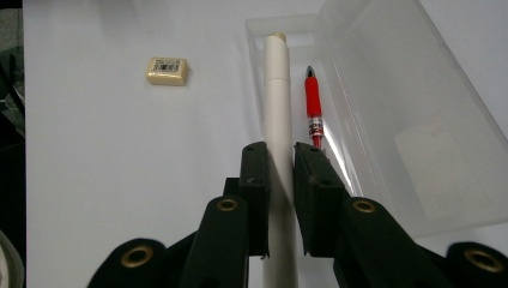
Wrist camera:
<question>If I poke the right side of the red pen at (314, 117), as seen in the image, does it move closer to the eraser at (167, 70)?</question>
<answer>Yes</answer>
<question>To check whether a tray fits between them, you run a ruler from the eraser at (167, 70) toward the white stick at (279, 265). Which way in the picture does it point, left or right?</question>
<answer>Right</answer>
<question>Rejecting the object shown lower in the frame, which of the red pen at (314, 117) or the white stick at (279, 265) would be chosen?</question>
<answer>The red pen</answer>
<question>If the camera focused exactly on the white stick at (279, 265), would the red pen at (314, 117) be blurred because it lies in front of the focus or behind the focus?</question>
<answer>Behind the focus</answer>
